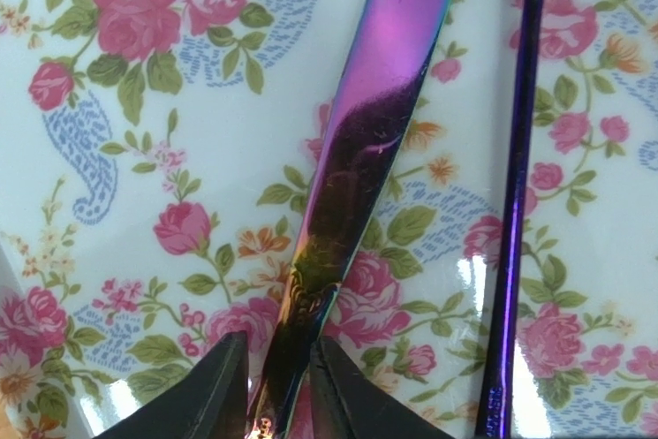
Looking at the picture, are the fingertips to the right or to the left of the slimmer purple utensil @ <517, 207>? left
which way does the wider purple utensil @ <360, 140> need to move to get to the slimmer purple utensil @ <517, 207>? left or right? right
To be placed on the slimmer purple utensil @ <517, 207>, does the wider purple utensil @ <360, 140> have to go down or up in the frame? down
